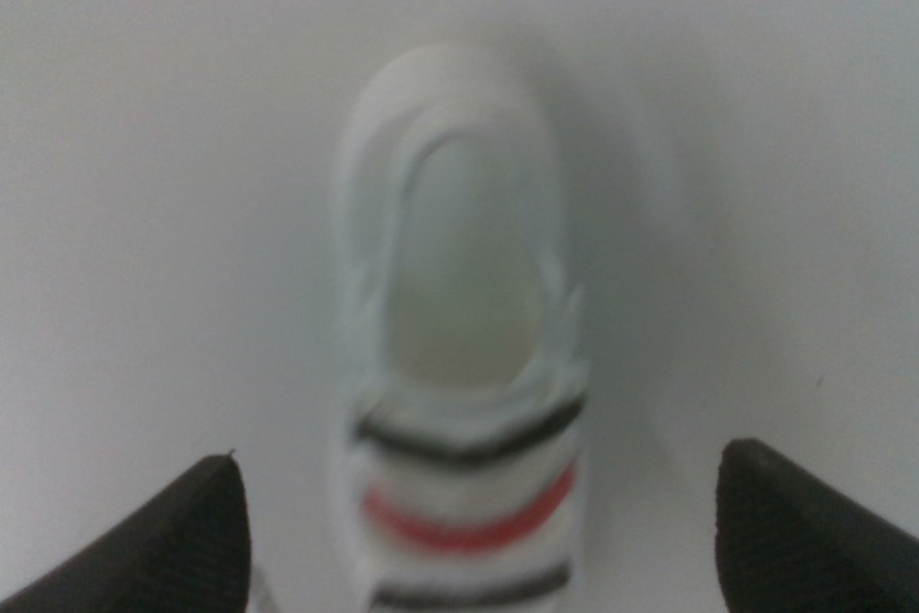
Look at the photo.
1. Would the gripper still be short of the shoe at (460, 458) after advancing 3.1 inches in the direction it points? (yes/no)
No.
